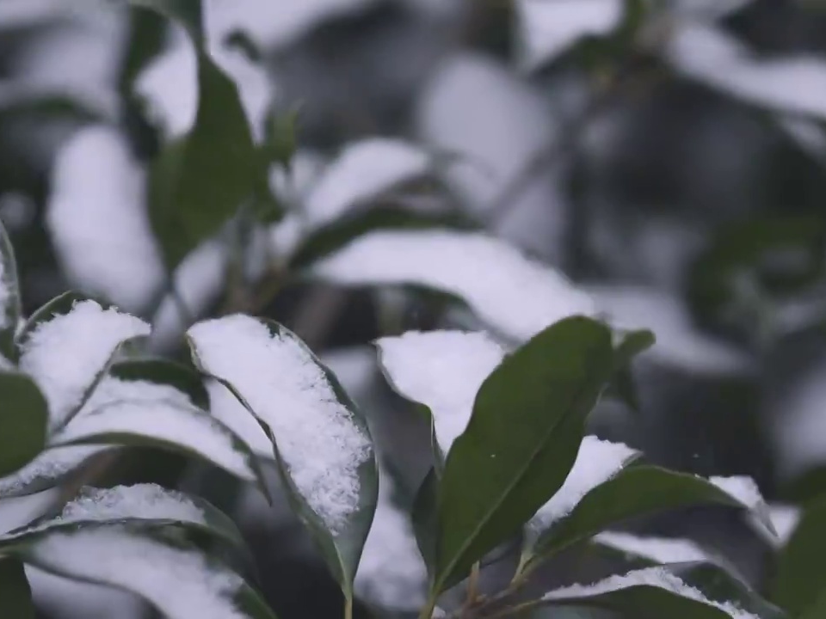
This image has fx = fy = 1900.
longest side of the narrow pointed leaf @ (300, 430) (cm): 7
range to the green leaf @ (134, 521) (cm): 44
